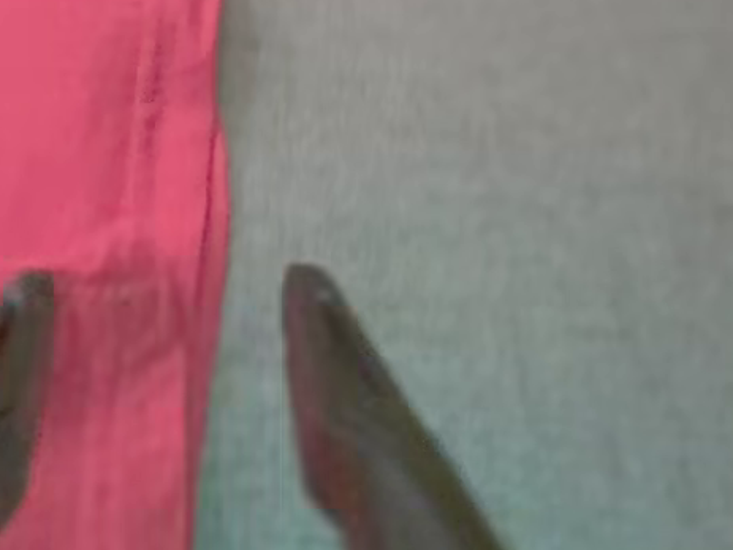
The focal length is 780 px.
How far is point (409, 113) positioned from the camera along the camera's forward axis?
0.561ft

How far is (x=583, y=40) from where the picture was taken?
7.42 inches

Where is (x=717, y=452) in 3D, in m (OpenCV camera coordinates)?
(0.058, 0.030, 0.154)

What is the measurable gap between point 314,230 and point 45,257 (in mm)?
52

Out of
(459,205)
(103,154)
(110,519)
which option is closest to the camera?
(110,519)

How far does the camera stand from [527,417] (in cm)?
14.9

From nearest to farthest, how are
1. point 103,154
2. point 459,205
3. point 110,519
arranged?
point 110,519
point 103,154
point 459,205

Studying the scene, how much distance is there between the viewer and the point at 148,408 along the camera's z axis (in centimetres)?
12.5

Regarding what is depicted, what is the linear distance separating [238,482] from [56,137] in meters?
0.073

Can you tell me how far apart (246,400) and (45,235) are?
4.7cm

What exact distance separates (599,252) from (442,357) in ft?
0.127

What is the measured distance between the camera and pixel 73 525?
0.114 meters

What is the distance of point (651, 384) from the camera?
156mm

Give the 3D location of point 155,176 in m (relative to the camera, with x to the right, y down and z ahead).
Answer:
(-0.038, -0.018, 0.142)

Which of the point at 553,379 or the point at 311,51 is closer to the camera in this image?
the point at 553,379

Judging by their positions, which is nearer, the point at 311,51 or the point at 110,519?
the point at 110,519

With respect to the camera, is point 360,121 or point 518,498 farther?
point 360,121

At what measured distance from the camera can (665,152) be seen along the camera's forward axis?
0.585 ft

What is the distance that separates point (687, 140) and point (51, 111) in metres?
0.131

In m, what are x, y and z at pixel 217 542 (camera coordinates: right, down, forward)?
(-0.024, 0.044, 0.130)

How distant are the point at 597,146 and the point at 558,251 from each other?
2.7 cm

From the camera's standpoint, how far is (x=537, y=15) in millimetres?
190

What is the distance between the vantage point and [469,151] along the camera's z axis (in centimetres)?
17.0
